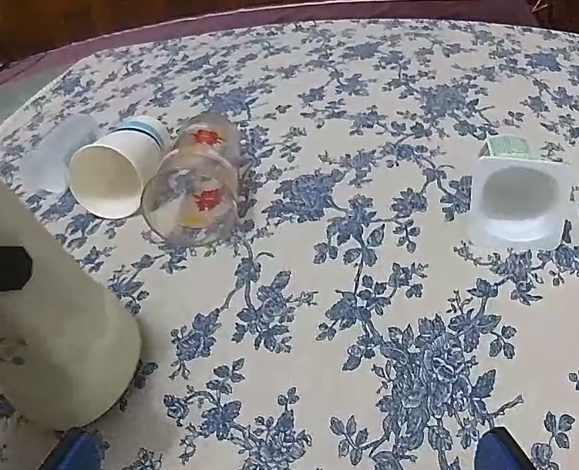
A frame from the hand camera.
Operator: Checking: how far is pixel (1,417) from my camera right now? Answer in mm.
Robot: around 251 mm
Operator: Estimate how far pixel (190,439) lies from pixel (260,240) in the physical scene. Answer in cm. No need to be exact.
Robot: around 15 cm
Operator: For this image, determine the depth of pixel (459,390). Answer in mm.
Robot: around 220 mm
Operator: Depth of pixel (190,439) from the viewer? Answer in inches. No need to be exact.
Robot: around 9 in
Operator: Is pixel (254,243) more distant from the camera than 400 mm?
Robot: no
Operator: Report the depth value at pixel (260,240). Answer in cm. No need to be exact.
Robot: around 33 cm
